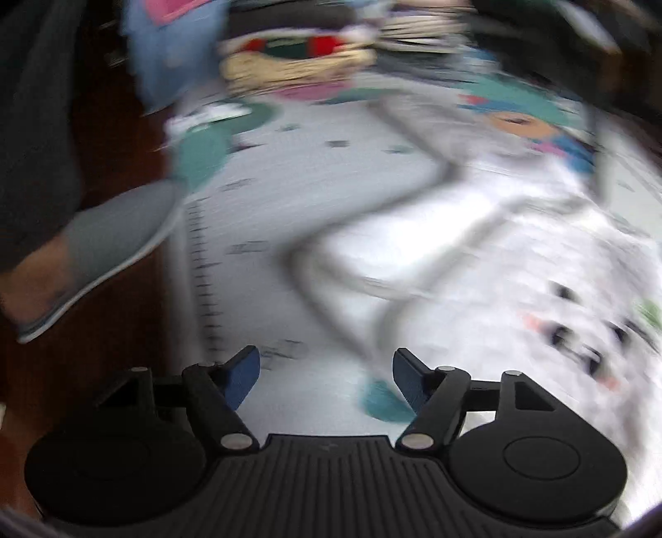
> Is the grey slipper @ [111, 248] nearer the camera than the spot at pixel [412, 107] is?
yep
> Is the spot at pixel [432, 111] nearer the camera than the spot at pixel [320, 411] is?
nope
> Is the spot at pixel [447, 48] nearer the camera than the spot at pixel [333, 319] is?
nope
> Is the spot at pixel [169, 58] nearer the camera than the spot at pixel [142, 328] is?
nope
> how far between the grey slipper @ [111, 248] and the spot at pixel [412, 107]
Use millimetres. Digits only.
458
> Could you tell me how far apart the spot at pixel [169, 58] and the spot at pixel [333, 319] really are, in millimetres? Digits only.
706
